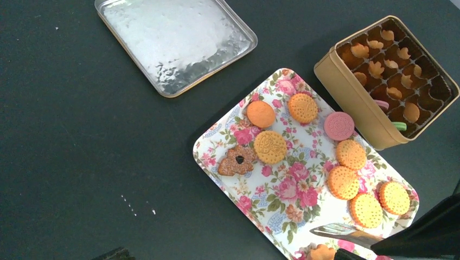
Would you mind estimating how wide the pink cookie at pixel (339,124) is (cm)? around 4.5 cm
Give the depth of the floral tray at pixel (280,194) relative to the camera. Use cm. around 31.6 cm
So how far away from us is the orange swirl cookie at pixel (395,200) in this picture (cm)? around 34.3 cm
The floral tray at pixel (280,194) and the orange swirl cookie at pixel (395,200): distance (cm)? around 17.8 cm
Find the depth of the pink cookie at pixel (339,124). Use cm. around 36.2 cm
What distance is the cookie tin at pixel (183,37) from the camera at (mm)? around 359 mm
